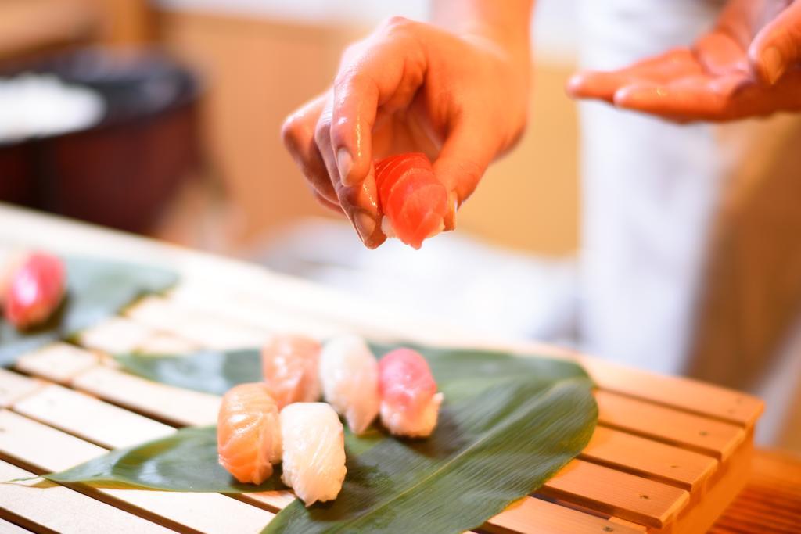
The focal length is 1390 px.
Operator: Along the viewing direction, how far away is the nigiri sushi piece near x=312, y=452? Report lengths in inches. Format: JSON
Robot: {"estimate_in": 25.4}
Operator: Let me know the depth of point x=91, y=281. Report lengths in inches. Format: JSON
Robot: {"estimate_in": 34.2}
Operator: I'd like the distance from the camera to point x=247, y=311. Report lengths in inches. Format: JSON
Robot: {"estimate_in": 33.2}
